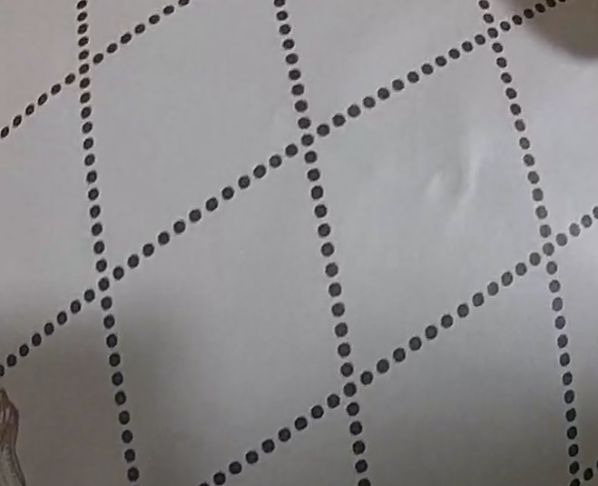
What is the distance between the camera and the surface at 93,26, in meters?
0.245 m
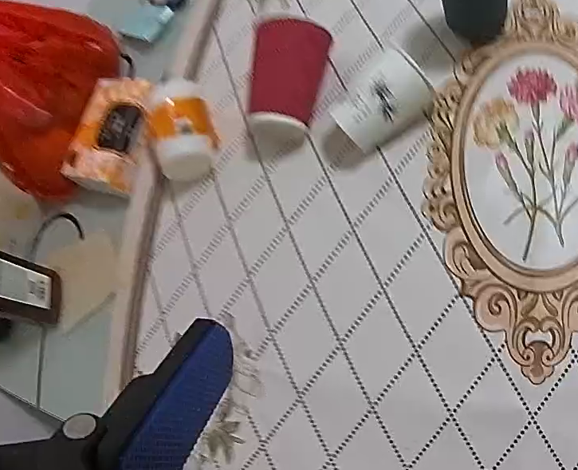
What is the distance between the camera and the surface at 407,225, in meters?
0.434 m
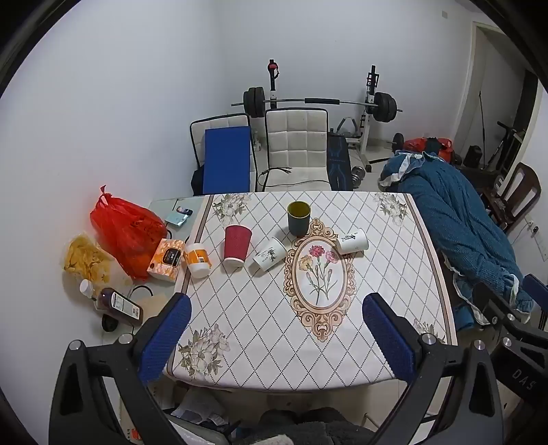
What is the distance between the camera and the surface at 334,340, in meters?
0.484 m
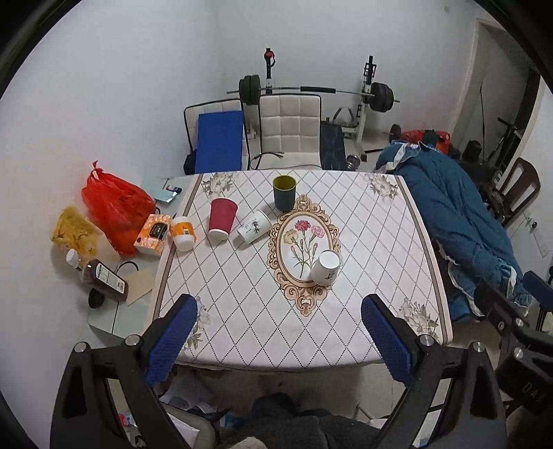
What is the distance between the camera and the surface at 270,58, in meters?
1.446 m
